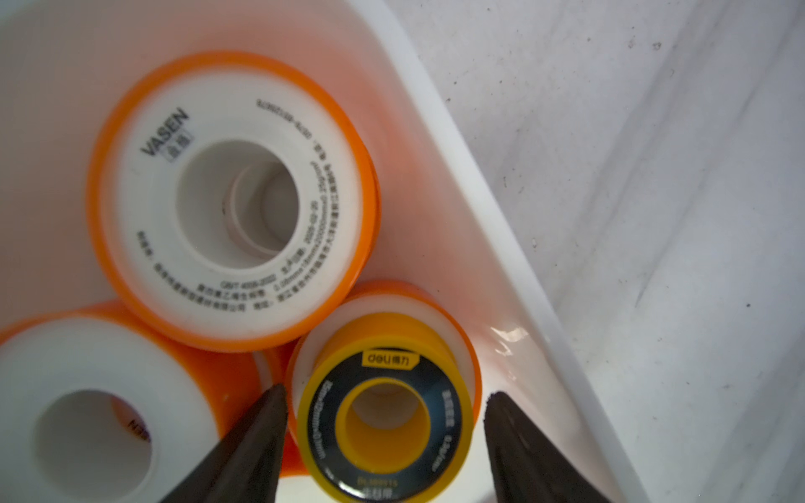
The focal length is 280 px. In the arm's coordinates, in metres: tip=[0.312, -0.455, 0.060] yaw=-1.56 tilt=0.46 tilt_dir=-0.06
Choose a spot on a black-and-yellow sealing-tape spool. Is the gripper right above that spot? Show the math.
Black-and-yellow sealing-tape spool: at (445, 428)
Spot straight below the gripper: (396, 399)
Offset right in the image ≈ 0.016 m
Offset up in the image ≈ -0.003 m
Image right, in the arm's axes = (cos(yaw), sin(yaw)) = (cos(-1.56), sin(-1.56)) = (0.011, -1.000)
Image up, in the arm's axes = (-sin(yaw), cos(yaw)) = (1.000, 0.011)
Move = offset right * image right + offset up * image up = 0.016 * (0.011, -1.000) + (-0.003) * (1.000, 0.011) = (-0.003, -0.016) m
Goal = tip + move = (0.312, -0.455) + (-0.003, -0.016) = (0.309, -0.471) m
Distance to move = sqrt((-0.003)^2 + (-0.016)^2) = 0.016 m
Lined up (within 0.02 m)? 0.016 < 0.02, so yes
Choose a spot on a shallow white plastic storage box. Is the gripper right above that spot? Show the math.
Shallow white plastic storage box: at (483, 208)
Spot straight below the gripper: (396, 399)
Offset right in the image ≈ 0.018 m
Offset up in the image ≈ 0.059 m
Image right, in the arm's axes = (cos(yaw), sin(yaw)) = (cos(-1.56), sin(-1.56)) = (0.011, -1.000)
Image up, in the arm's axes = (-sin(yaw), cos(yaw)) = (1.000, 0.011)
Move = offset right * image right + offset up * image up = 0.018 * (0.011, -1.000) + 0.059 * (1.000, 0.011) = (0.059, -0.017) m
Goal = tip + move = (0.312, -0.455) + (0.059, -0.017) = (0.371, -0.472) m
Distance to move = sqrt(0.059^2 + (-0.017)^2) = 0.061 m
Lined up (within 0.02 m)? 0.061 >= 0.02, so no
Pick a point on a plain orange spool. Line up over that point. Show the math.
Plain orange spool: at (86, 361)
Spot straight below the gripper: (396, 399)
Offset right in the image ≈ -0.081 m
Offset up in the image ≈ 0.023 m
Image right, in the arm's axes = (cos(yaw), sin(yaw)) = (cos(-1.56), sin(-1.56)) = (0.011, -1.000)
Image up, in the arm's axes = (-sin(yaw), cos(yaw)) = (1.000, 0.011)
Move = offset right * image right + offset up * image up = -0.081 * (0.011, -1.000) + 0.023 * (1.000, 0.011) = (0.022, 0.081) m
Goal = tip + move = (0.312, -0.455) + (0.022, 0.081) = (0.334, -0.374) m
Distance to move = sqrt(0.022^2 + 0.081^2) = 0.084 m
Lined up before the move (within 0.02 m)? 0.084 >= 0.02, so no
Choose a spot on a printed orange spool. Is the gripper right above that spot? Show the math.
Printed orange spool: at (244, 118)
Spot straight below the gripper: (396, 399)
Offset right in the image ≈ -0.039 m
Offset up in the image ≈ 0.081 m
Image right, in the arm's axes = (cos(yaw), sin(yaw)) = (cos(-1.56), sin(-1.56)) = (0.011, -1.000)
Image up, in the arm's axes = (-sin(yaw), cos(yaw)) = (1.000, 0.011)
Move = offset right * image right + offset up * image up = -0.039 * (0.011, -1.000) + 0.081 * (1.000, 0.011) = (0.081, 0.040) m
Goal = tip + move = (0.312, -0.455) + (0.081, 0.040) = (0.393, -0.415) m
Distance to move = sqrt(0.081^2 + 0.040^2) = 0.090 m
Lined up (within 0.02 m)? 0.090 >= 0.02, so no
